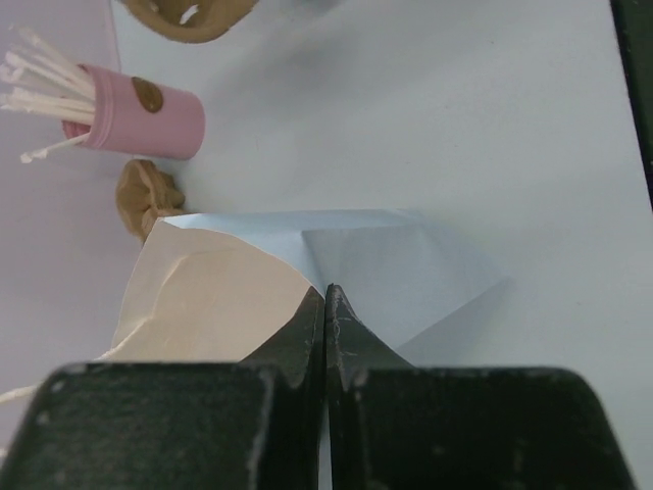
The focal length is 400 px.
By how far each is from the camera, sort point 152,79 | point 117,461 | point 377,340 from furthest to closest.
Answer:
point 152,79
point 377,340
point 117,461

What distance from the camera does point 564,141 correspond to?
0.326m

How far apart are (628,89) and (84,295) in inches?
29.24

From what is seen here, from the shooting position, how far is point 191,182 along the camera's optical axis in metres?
0.622

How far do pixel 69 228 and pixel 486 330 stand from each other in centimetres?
64.3

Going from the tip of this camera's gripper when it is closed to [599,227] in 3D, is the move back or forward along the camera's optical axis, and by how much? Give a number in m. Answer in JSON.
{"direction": "forward", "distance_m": 0.167}

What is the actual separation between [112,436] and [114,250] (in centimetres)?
75.7

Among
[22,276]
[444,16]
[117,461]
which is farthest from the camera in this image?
[22,276]

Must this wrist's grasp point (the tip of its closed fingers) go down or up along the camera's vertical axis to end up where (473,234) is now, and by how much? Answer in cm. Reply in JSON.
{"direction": "up", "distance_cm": 3.1}

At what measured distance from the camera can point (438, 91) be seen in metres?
0.384

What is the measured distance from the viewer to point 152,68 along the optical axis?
66.7 cm

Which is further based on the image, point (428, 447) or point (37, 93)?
point (37, 93)

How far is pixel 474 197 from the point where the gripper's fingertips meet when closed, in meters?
0.269

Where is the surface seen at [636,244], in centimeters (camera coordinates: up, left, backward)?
(0.3, -23.5, -30.3)

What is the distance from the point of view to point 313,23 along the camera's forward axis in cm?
46.3

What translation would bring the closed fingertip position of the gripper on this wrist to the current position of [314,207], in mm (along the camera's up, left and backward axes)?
(66, 17, -333)

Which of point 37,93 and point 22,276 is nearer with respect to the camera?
point 37,93

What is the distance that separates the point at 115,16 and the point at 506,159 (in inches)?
29.72

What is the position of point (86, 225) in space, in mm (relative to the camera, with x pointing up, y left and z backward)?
(39, 411, -667)

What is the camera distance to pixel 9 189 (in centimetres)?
58.9

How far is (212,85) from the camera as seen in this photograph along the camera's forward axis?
57.8cm

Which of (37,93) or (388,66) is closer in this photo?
(388,66)

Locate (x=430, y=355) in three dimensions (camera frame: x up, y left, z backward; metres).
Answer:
(-0.110, -0.103, -0.408)

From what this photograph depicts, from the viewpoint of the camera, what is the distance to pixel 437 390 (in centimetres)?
3.3

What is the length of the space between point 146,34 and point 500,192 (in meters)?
0.644

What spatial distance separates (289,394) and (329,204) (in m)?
0.431

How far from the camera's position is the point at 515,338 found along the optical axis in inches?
14.11
